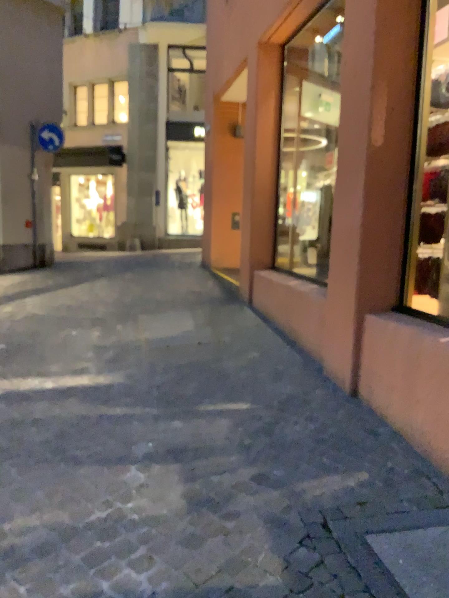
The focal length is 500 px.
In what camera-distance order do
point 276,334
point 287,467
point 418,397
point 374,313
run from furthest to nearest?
point 276,334, point 374,313, point 418,397, point 287,467

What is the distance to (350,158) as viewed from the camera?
11.2 ft

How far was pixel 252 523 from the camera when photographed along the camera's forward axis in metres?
2.06

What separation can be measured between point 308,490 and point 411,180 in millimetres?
2070

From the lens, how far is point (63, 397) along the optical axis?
344 cm

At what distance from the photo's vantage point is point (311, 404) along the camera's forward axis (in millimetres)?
3246

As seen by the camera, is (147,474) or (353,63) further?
(353,63)

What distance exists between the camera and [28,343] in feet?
15.5

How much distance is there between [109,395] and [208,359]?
3.03ft

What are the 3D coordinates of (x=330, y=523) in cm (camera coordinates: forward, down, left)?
(206, 94, -43)

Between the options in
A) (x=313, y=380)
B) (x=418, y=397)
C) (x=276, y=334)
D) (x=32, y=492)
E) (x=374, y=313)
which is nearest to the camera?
(x=32, y=492)

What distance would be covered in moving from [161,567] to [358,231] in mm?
2346

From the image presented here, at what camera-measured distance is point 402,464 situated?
2.53 meters

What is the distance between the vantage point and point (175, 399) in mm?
3354

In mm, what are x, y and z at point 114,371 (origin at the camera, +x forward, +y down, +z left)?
(3916, 615, 848)

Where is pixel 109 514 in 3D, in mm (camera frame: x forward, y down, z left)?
(2139, 942, 483)

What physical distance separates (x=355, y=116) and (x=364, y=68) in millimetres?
305

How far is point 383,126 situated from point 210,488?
2.41 meters

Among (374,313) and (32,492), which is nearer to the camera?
(32,492)

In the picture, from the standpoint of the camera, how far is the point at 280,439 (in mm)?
2781

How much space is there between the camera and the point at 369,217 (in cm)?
329

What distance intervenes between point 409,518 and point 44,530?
4.95 feet
